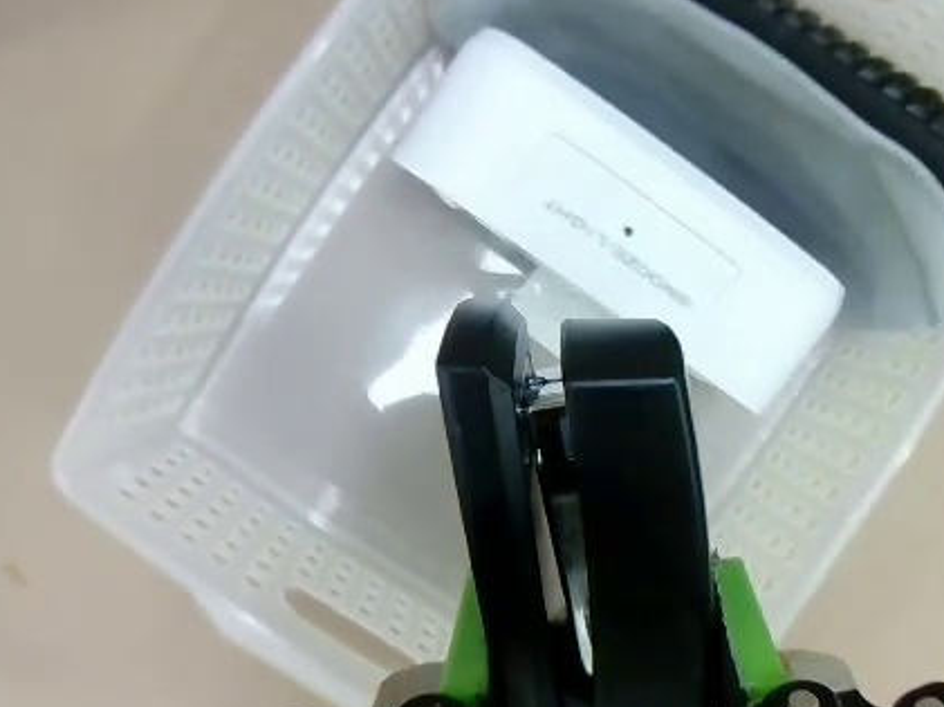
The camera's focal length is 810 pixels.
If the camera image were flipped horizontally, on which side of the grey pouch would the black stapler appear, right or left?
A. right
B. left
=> A
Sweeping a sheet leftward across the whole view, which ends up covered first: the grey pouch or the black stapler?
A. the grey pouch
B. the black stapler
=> A
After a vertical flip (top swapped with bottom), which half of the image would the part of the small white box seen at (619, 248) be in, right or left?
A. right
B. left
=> A
